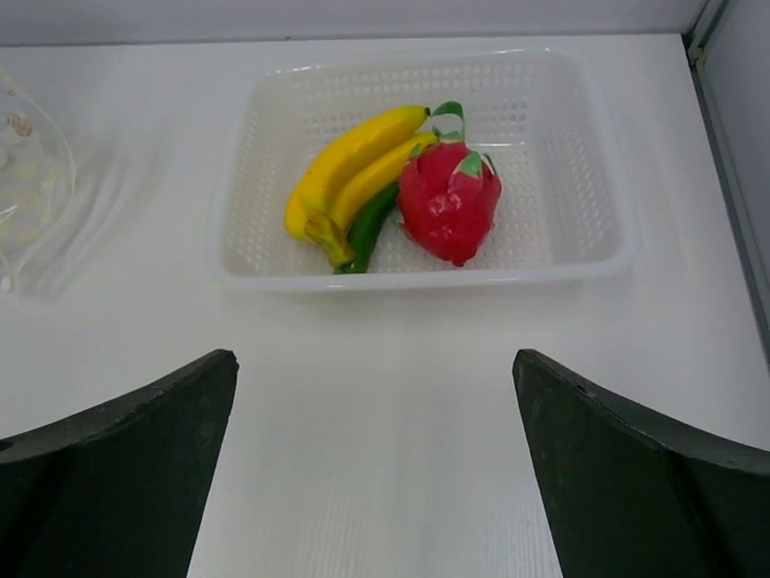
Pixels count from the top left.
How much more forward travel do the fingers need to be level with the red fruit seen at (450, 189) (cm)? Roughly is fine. 25 centimeters
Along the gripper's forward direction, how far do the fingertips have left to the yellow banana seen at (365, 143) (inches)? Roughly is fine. 13 inches
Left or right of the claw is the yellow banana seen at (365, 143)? left
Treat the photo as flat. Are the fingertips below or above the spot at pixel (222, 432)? above
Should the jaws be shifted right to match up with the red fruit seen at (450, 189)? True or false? true
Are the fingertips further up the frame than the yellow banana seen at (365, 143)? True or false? false
